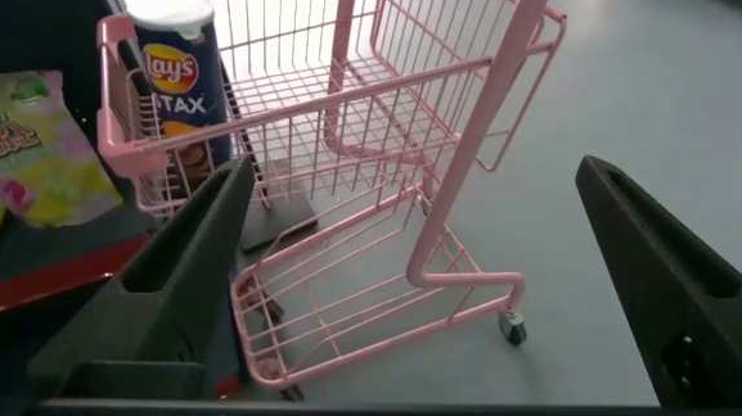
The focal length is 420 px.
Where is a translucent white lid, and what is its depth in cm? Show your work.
Location: (178, 12)
Endpoints: (135, 2), (210, 21)
Span in the image = √((210 - 135)² + (21 - 2)²) = 77 px
Physical span ≈ 6.4 cm
Depth = focal length · physical span / span in the image = 420 · 6.4 / 77 = 34.9 cm
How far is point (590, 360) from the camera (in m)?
0.983
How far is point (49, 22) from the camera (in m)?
0.621
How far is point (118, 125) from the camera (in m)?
0.429
